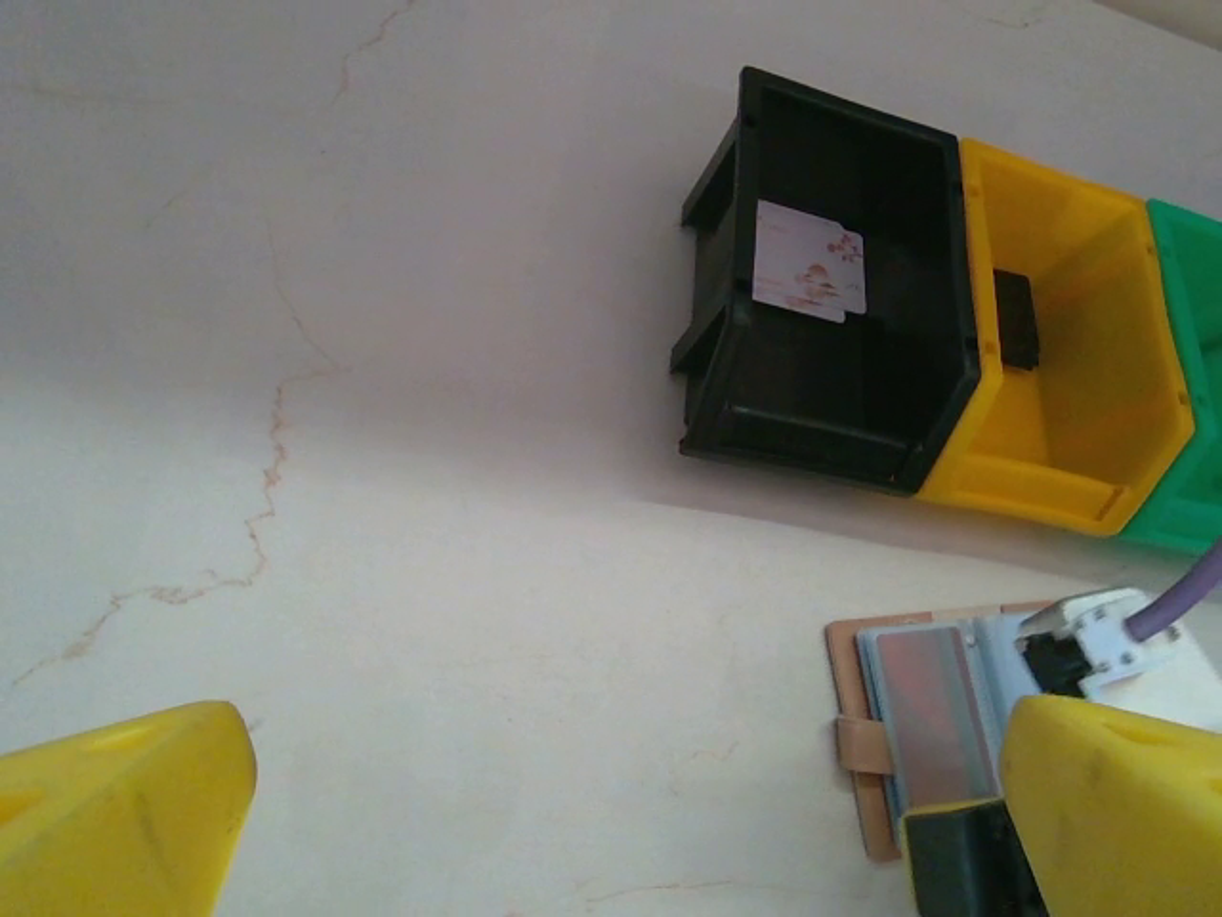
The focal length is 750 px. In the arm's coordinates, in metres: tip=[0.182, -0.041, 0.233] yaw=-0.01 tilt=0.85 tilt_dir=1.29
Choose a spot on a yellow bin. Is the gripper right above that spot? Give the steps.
Yellow bin: pixel (1066, 440)
Going straight down, the gripper lands at: (457, 740)
Gap right in the image ≈ 0.321 m
Gap up in the image ≈ 0.154 m
Image right, in the arm's axes = (cos(yaw), sin(yaw)) = (cos(-0.01), sin(-0.01)) = (1.000, -0.010)
Image up, in the arm's axes = (-sin(yaw), cos(yaw)) = (0.010, 1.000)
Move = gap right * image right + gap up * image up = 0.321 * (1.000, -0.010) + 0.154 * (0.010, 1.000) = (0.323, 0.151) m
Target = tip + move = (0.182, -0.041) + (0.323, 0.151) = (0.505, 0.110) m
Distance to move = sqrt(0.323^2 + 0.151^2) = 0.357 m
Lined up (within 0.02 m)? 0.357 >= 0.02, so no
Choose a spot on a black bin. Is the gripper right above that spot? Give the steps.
Black bin: pixel (860, 400)
Going straight down, the gripper lands at: (457, 740)
Gap right in the image ≈ 0.198 m
Gap up in the image ≈ 0.168 m
Image right, in the arm's axes = (cos(yaw), sin(yaw)) = (cos(-0.01), sin(-0.01)) = (1.000, -0.010)
Image up, in the arm's axes = (-sin(yaw), cos(yaw)) = (0.010, 1.000)
Move = gap right * image right + gap up * image up = 0.198 * (1.000, -0.010) + 0.168 * (0.010, 1.000) = (0.200, 0.166) m
Target = tip + move = (0.182, -0.041) + (0.200, 0.166) = (0.382, 0.125) m
Distance to move = sqrt(0.200^2 + 0.166^2) = 0.260 m
Lined up (within 0.02 m)? 0.260 >= 0.02, so no
